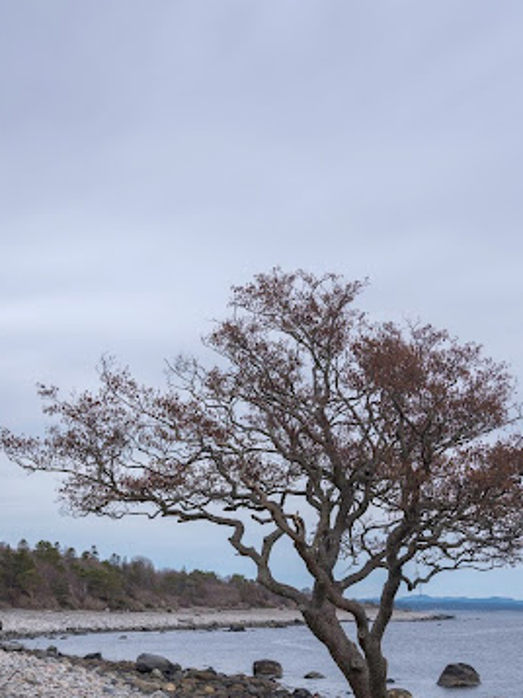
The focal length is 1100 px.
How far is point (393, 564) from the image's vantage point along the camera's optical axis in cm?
1770

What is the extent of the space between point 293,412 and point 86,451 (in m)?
3.47

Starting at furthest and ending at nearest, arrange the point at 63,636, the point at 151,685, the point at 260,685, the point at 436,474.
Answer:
the point at 63,636 → the point at 260,685 → the point at 151,685 → the point at 436,474

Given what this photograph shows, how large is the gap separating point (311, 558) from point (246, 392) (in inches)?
119

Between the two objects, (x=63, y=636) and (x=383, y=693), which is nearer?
(x=383, y=693)

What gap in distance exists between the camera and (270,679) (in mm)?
43572

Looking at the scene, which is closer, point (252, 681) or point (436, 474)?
point (436, 474)

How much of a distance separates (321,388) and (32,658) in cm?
2309

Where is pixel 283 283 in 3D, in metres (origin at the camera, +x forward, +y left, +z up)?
(18.54, -0.37, 1.08)

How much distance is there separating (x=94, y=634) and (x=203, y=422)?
200ft

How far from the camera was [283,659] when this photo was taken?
6079 cm

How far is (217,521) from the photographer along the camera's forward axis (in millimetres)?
18444

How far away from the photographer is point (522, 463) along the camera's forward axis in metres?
16.8

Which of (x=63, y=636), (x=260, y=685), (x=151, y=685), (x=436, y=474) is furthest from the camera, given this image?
(x=63, y=636)

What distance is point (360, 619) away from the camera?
17.6 m

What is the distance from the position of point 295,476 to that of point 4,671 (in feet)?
43.0

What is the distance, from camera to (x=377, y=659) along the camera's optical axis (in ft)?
56.8

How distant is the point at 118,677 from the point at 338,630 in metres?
17.6

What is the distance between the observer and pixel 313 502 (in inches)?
723

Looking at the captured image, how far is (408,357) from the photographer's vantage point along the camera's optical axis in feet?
56.5

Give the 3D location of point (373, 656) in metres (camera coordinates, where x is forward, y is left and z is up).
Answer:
(17.30, -1.78, -4.89)

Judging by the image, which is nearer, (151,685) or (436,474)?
(436,474)

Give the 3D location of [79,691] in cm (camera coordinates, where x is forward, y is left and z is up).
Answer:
(2370, 399, -749)
